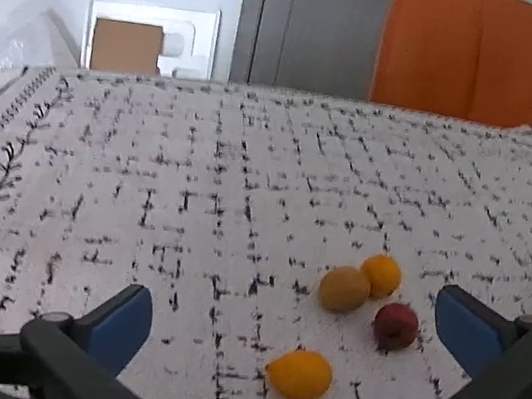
Operator: Which horizontal direction does the small orange fruit at <299, 375> take toward the small red fruit at <394, 325> in this image, right or left?
[A] left
[B] right
Robot: B
Operator: Estimate the width of the small red fruit at <394, 325>: is it below 1.3 centimeters?
[A] Yes
[B] No
Robot: B
